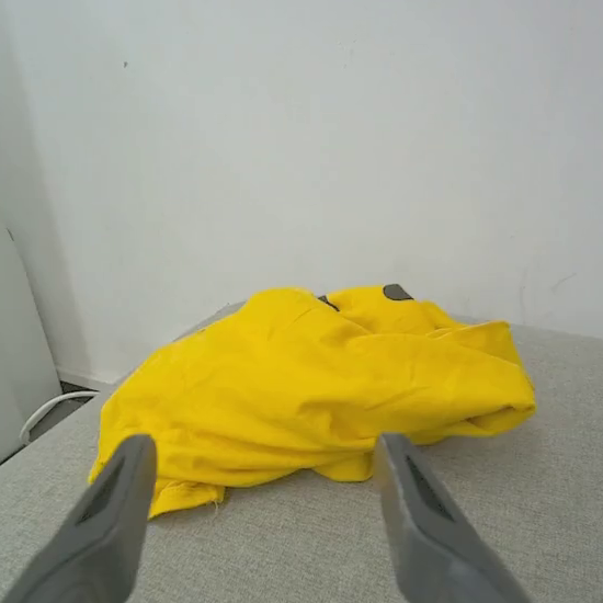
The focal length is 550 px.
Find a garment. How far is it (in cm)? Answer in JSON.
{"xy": [265, 398], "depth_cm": 27.8}
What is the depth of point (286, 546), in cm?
26.4
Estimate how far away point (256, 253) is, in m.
0.767
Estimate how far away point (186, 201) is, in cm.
77.5
